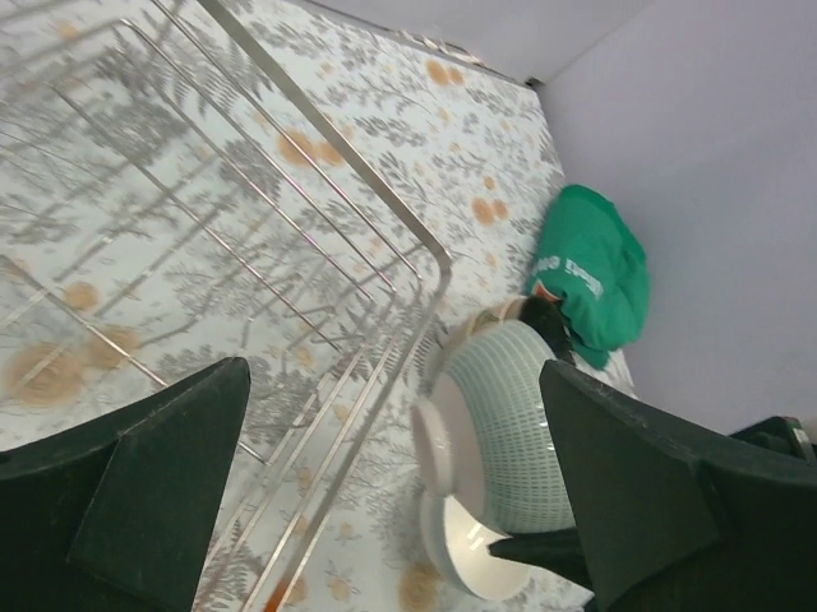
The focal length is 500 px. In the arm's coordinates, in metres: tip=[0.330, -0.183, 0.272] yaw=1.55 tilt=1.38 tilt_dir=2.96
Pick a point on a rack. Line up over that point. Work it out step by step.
Rack: pixel (183, 230)
Going straight down, the gripper lands at: (152, 463)
Error right in the picture ≈ -0.016 m (as if seen from straight overhead; perspective puts the point's pixel right of the landing spot)
Error up in the picture ≈ 0.172 m
Picture right, in the arm's axes = (cos(yaw), sin(yaw)) = (cos(1.55), sin(1.55)) = (0.021, 1.000)
Picture up, in the arm's axes = (-sin(yaw), cos(yaw)) = (-1.000, 0.021)
Move = error right * picture right + error up * picture up = -0.016 * (0.021, 1.000) + 0.172 * (-1.000, 0.021) = (-0.172, -0.012) m
New position = tip + move = (0.330, -0.183) + (-0.172, -0.012) = (0.158, -0.195) m
Distance to move = sqrt((-0.172)^2 + (-0.012)^2) = 0.172 m
Lined up before the move (within 0.02 m)? 0.172 >= 0.02, so no
